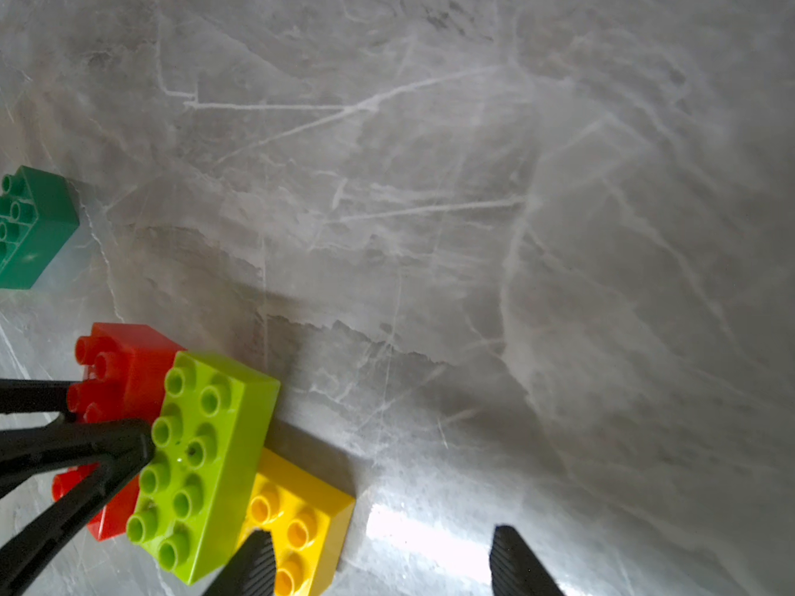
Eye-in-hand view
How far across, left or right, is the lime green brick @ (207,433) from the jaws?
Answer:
left 0.053 m
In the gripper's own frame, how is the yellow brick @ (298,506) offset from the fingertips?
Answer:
left 0.026 m, down 0.024 m, forward 0.033 m
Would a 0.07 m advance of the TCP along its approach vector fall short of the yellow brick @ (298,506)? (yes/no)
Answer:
no
